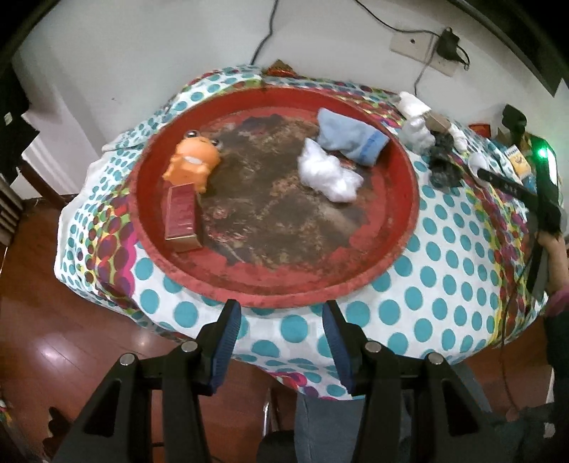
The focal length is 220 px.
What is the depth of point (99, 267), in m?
0.187
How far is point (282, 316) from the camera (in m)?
0.177
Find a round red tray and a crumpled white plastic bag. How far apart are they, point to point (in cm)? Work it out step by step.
Round red tray: at (402, 228), depth ≈ 18.3 cm
Crumpled white plastic bag: at (329, 173), depth ≈ 20.1 cm
Gap across the image ≈ 8.6 cm
Depth gap = 20.1 - 18.3 = 1.8 cm
Distance = sqrt(gap across the image^2 + depth gap^2) = sqrt(8.6^2 + 1.8^2) = 8.8 cm
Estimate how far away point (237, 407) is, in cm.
59.4
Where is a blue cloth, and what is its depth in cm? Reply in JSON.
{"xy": [349, 137], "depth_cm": 23.2}
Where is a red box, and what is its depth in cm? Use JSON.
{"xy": [181, 217], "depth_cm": 18.0}
